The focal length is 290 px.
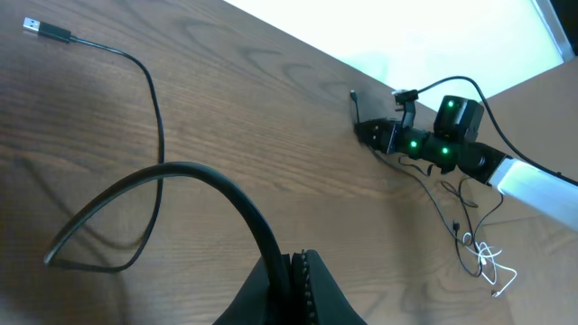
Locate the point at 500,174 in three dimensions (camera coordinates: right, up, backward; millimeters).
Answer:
(329, -18, -457)

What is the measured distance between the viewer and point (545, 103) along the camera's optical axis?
2.974 feet

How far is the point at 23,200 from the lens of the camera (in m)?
0.267

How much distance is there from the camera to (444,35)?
715 millimetres

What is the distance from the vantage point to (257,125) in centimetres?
48.6

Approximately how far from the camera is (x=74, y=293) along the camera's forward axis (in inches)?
10.55

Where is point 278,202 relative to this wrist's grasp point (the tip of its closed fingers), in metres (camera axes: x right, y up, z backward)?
(-0.019, -0.028, -0.363)

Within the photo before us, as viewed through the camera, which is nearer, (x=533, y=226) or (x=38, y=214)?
(x=38, y=214)

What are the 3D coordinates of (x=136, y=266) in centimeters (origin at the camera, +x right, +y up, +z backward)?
(-16.3, -11.0, -30.7)

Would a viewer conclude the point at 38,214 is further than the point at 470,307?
No

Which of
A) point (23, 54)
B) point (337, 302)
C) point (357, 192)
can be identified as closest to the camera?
point (337, 302)

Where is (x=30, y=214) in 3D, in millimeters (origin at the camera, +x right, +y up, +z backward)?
(-240, -47, -267)

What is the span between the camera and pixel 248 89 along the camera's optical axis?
50.0 cm

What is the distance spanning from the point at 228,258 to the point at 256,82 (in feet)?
0.987

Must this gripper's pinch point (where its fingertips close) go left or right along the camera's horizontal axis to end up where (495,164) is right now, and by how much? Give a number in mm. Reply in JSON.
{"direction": "right", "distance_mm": 326}

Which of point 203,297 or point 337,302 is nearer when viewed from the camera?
point 337,302

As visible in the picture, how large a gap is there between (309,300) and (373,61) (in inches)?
31.01

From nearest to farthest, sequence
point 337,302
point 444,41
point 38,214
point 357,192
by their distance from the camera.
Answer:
point 337,302, point 38,214, point 357,192, point 444,41

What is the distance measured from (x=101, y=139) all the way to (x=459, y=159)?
531 millimetres

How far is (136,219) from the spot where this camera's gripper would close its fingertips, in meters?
0.285

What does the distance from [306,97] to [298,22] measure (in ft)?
0.534

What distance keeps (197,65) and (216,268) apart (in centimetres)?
29.7

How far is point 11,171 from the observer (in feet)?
0.882

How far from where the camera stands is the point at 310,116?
0.584m

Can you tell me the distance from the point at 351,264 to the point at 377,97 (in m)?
0.476

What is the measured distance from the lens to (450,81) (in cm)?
90.9

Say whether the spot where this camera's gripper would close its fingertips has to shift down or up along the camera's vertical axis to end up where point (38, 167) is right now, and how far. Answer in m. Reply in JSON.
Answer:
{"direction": "up", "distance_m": 0.029}
